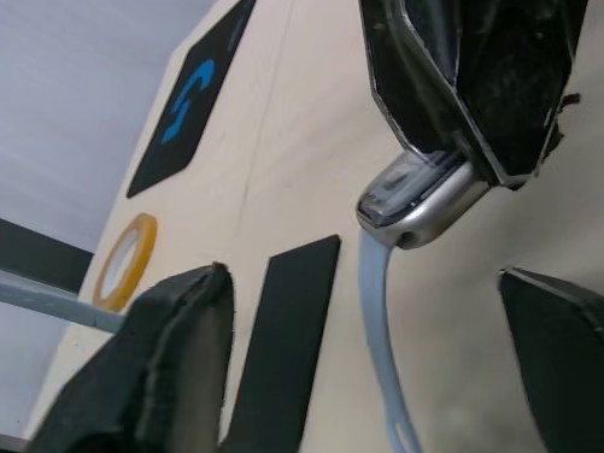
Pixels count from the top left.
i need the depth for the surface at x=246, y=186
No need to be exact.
0.32 m
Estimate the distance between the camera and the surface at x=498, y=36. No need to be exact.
0.07 m
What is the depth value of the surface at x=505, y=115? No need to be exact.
0.07 m
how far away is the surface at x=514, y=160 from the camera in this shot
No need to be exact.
0.07 m
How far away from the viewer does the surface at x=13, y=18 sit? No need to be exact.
0.89 m
